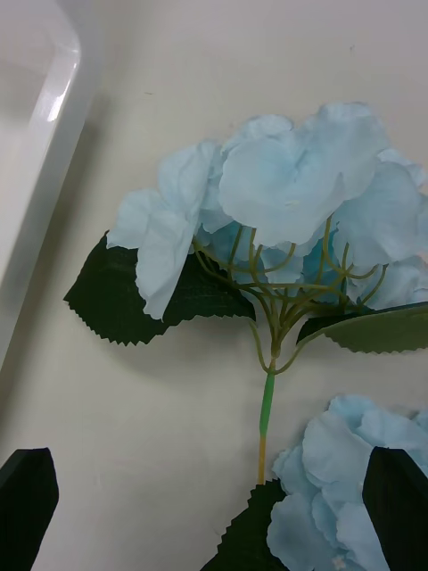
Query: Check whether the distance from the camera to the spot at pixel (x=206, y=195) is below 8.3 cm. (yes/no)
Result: no
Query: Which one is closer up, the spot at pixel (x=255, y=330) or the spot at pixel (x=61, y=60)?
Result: the spot at pixel (x=61, y=60)
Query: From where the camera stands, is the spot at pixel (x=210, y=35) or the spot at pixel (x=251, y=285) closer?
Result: the spot at pixel (x=251, y=285)
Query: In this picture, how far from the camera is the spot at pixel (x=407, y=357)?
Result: 21.8 cm
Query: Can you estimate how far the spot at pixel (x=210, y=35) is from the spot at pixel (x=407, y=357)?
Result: 23.2 cm
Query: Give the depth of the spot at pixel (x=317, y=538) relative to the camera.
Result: 15.7 cm
